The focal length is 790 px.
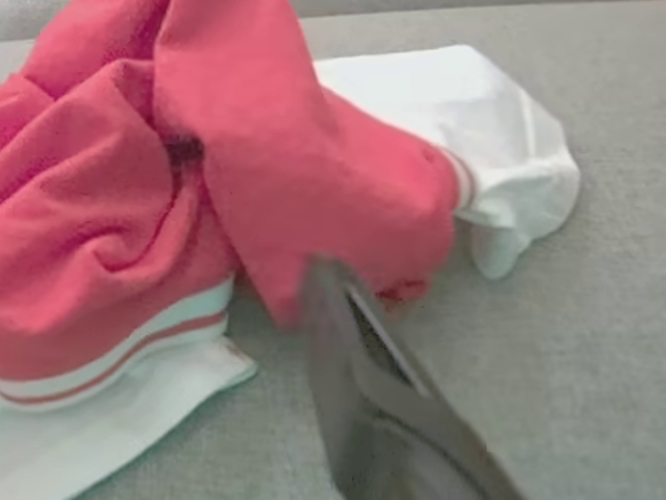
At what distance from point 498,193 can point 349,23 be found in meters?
0.211

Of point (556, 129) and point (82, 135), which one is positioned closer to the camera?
point (82, 135)

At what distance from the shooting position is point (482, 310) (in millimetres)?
233

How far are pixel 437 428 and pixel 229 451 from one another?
4.75 inches

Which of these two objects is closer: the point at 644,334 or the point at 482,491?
the point at 482,491

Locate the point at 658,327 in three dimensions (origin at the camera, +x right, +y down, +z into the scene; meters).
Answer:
(0.082, 0.020, 0.231)

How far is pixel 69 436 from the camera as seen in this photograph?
0.189 metres

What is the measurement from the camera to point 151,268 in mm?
175

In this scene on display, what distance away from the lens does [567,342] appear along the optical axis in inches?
8.86

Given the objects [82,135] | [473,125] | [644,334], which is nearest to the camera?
[82,135]

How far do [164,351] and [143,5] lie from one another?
0.092 m

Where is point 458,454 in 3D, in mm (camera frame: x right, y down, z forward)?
(11, 19, 78)

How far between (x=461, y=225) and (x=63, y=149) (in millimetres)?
131

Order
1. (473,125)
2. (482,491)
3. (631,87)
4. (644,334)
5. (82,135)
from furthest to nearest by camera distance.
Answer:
(631,87)
(473,125)
(644,334)
(82,135)
(482,491)

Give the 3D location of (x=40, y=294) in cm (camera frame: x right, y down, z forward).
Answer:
(-6.3, 1.0, 16.5)

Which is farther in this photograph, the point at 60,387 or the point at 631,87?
the point at 631,87

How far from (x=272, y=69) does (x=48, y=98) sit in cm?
6.0

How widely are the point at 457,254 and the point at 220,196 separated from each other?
0.090 m

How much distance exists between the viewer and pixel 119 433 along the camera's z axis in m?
0.190

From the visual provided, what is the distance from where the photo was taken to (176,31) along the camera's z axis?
19.8 centimetres

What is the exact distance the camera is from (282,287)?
0.641ft

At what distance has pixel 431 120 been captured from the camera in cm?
25.9

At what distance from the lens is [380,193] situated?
191 mm
